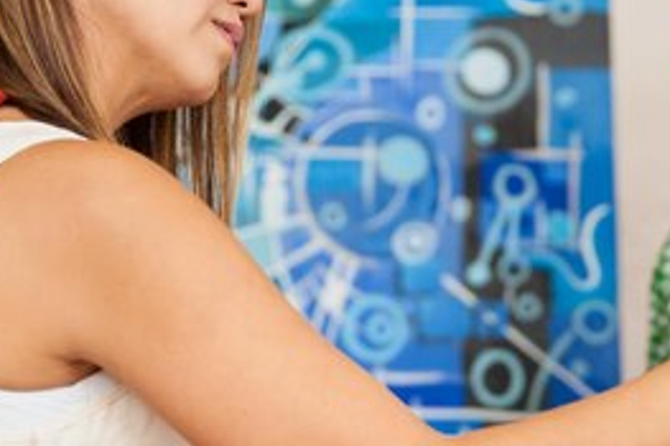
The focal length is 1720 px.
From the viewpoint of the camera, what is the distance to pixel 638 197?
3.45 metres

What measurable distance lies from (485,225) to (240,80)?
1.70m

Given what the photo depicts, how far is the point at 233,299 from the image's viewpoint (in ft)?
3.44

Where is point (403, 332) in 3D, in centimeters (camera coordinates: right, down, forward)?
(12, 20, 309)

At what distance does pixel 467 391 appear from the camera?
3.07 metres

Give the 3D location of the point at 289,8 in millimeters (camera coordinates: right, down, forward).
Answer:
(-84, -397, 3233)

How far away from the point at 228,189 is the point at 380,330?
165 cm

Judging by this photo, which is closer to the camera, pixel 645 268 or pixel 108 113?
pixel 108 113

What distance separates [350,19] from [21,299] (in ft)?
7.19

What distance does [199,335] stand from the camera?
1049 millimetres

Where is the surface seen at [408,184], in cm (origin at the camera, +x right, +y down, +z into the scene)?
(14, -7, 315)

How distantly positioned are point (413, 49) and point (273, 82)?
0.88 ft

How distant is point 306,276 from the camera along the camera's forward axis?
10.3 feet

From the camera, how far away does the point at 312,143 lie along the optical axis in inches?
125

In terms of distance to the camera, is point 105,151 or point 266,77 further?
point 266,77

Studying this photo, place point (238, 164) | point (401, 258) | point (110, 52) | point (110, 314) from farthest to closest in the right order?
point (401, 258)
point (238, 164)
point (110, 52)
point (110, 314)

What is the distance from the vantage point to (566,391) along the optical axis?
3.08 m

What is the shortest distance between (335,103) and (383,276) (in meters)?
0.34

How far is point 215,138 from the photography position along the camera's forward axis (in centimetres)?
150

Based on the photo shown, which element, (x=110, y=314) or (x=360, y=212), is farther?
(x=360, y=212)

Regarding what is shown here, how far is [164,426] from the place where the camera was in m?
1.16

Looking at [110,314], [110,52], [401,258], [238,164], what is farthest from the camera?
[401,258]

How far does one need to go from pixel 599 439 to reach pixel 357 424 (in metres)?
0.16
